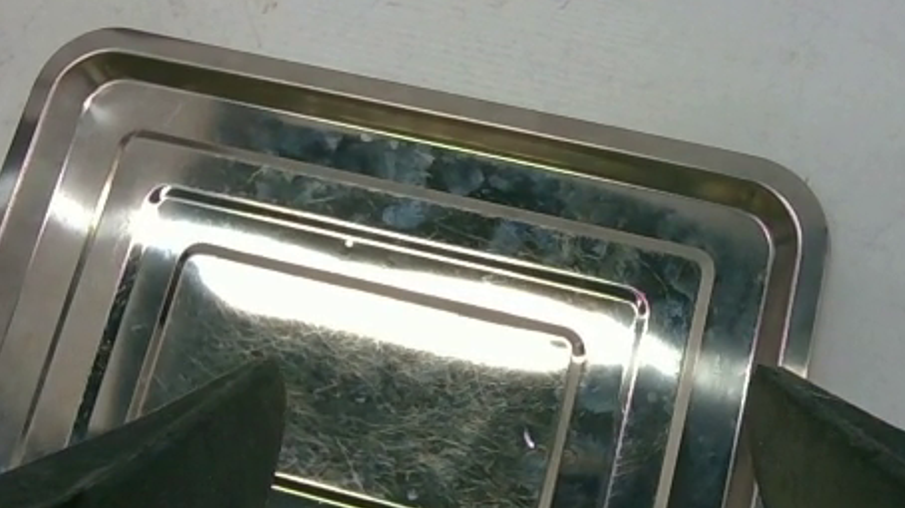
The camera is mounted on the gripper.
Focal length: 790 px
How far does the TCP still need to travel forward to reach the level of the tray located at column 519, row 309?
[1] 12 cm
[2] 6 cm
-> [1] 12 cm
